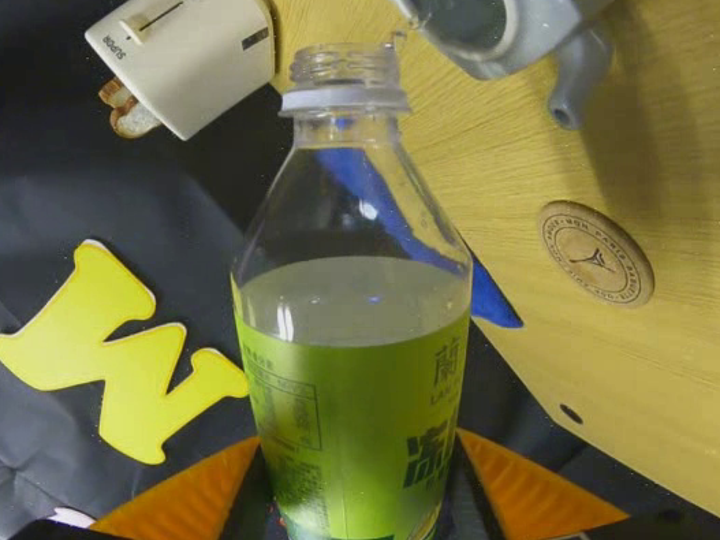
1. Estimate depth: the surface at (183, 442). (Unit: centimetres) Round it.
60 cm
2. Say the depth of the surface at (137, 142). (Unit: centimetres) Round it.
48 cm
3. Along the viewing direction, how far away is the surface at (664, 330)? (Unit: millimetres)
305 mm
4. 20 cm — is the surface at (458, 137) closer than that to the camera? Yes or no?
No
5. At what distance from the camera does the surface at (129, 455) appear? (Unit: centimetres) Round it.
58 cm
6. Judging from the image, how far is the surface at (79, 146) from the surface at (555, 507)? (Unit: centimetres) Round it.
61 cm
